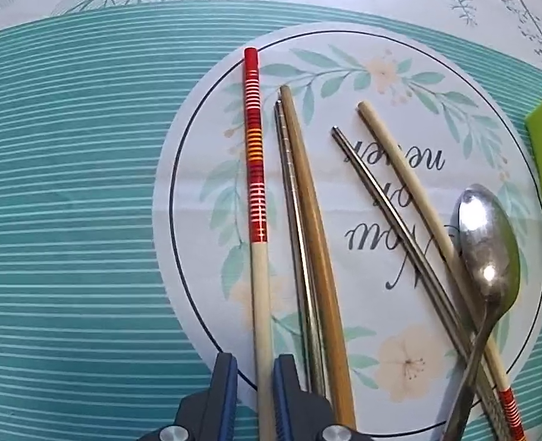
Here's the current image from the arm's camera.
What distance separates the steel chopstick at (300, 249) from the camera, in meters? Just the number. 0.138
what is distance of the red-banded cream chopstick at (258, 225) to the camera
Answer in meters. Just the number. 0.137
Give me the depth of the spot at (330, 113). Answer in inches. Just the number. 6.3
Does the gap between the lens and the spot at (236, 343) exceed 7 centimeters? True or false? True
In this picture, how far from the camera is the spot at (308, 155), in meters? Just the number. 0.151
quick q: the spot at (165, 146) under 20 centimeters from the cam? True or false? True
